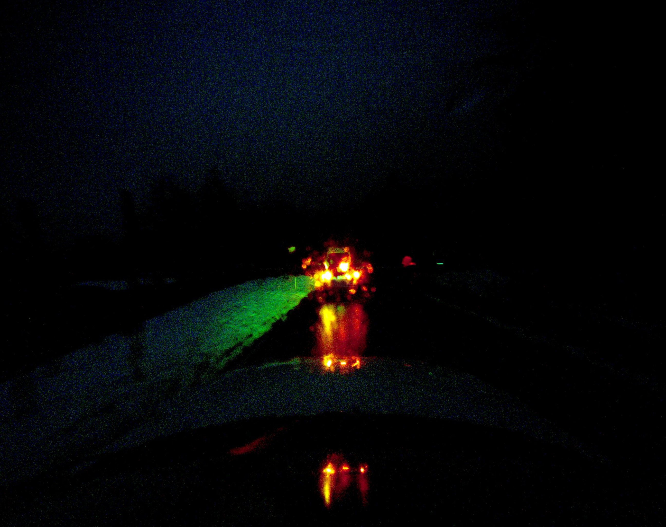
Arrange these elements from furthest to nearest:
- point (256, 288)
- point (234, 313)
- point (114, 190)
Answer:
point (256, 288) → point (234, 313) → point (114, 190)

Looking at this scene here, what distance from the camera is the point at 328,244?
19109 millimetres

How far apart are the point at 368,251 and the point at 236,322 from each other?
58.1 metres

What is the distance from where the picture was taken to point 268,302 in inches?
324

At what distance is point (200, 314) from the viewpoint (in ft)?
20.6

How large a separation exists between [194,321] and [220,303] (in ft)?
7.82

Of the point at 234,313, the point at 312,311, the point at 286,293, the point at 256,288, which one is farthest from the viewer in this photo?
the point at 256,288

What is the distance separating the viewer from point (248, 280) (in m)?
16.8

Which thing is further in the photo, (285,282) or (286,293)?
(285,282)

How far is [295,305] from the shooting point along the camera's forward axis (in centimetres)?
872

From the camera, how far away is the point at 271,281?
15.7 meters

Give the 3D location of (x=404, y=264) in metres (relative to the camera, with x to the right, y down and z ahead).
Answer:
(8.20, 0.34, 30.75)

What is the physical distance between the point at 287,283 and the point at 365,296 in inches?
223

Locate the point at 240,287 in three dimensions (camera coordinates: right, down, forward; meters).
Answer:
(-5.07, 1.32, 13.02)

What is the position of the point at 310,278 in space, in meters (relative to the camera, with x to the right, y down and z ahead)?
(-2.15, 1.25, 19.61)

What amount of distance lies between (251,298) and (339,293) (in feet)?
12.7

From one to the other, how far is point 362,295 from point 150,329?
8000 millimetres

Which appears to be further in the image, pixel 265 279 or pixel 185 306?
pixel 265 279

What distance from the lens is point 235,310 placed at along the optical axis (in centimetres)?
690

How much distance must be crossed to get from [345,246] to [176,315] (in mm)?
13924

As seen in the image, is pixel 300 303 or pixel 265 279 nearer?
pixel 300 303

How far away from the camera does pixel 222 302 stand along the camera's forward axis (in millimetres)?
8086

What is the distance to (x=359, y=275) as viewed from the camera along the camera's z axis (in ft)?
36.6
